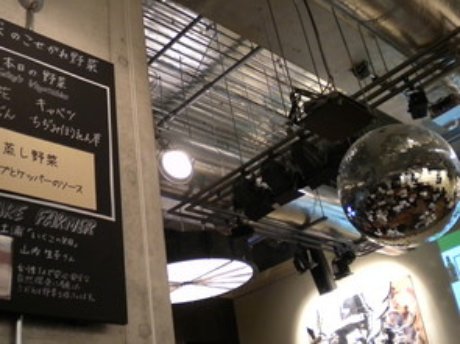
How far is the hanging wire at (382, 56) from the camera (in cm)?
368.4
